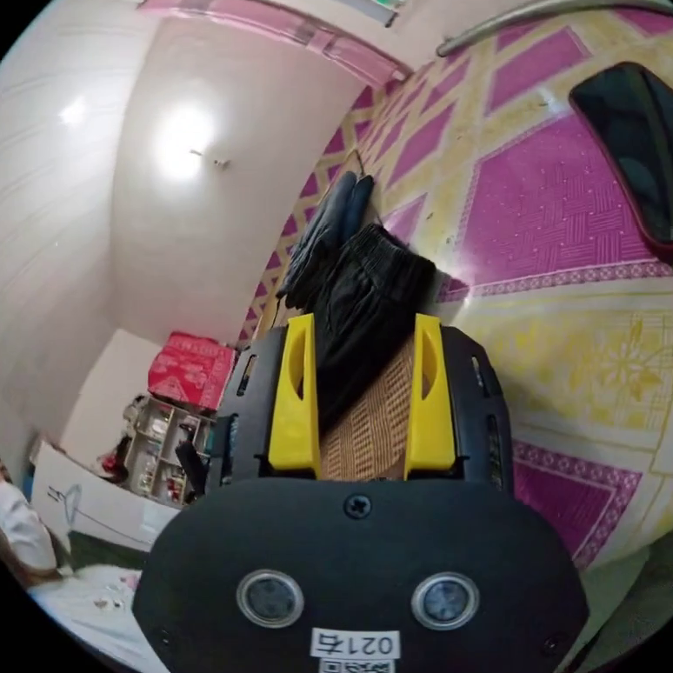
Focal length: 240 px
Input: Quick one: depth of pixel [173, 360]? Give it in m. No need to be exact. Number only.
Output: 3.1
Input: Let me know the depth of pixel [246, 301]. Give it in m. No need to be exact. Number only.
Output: 3.0
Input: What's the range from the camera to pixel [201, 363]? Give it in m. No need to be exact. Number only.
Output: 3.2
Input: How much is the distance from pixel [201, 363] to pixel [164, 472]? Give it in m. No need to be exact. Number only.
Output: 1.6
